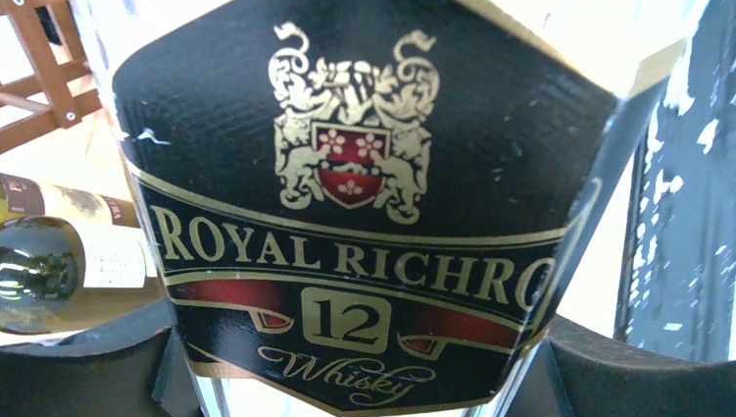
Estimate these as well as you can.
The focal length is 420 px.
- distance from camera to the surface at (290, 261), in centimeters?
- 6.3 centimeters
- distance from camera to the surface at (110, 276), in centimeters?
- 26.8 centimeters
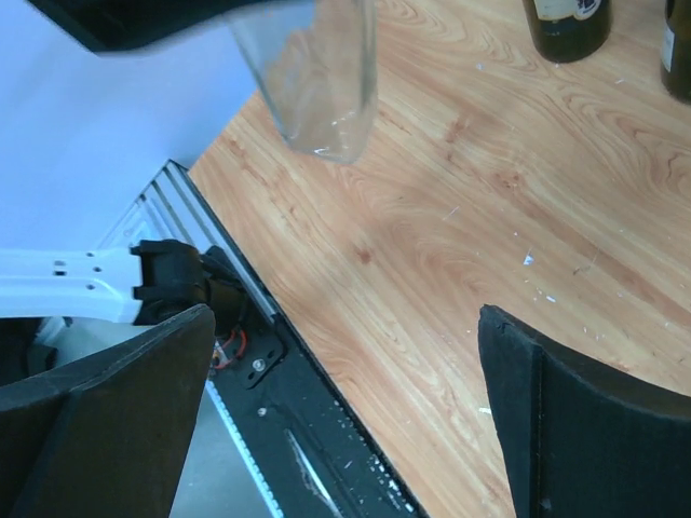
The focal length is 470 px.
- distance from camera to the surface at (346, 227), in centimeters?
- 54.1 centimeters
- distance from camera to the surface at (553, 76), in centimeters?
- 46.2 centimeters
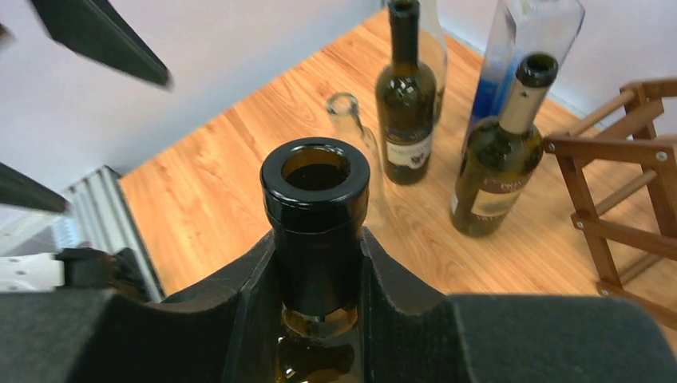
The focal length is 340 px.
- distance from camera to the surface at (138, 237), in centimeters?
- 59.9 centimeters
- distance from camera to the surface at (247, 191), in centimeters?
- 60.4 centimeters
